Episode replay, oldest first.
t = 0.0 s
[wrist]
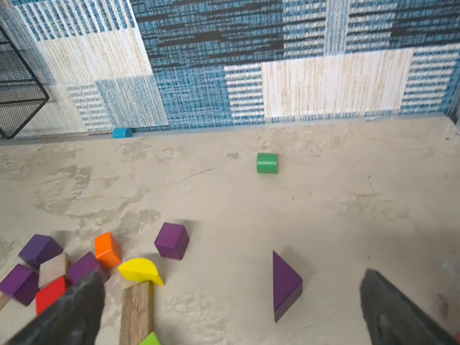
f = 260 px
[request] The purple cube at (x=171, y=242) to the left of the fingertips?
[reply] Yes
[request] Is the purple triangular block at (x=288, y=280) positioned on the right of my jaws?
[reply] Yes
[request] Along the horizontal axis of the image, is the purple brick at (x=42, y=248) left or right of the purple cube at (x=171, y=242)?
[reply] left
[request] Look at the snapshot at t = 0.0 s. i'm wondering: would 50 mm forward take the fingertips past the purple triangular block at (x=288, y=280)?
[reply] No
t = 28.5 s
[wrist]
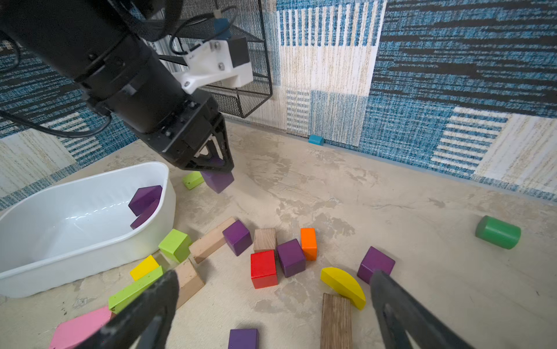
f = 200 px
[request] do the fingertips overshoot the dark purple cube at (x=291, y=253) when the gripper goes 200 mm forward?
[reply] Yes
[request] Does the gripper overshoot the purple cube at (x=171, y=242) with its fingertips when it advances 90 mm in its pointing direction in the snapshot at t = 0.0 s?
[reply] No
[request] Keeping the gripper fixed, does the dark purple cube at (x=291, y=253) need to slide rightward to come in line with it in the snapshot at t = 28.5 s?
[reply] No
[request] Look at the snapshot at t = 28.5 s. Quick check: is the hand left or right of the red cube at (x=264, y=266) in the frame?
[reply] right
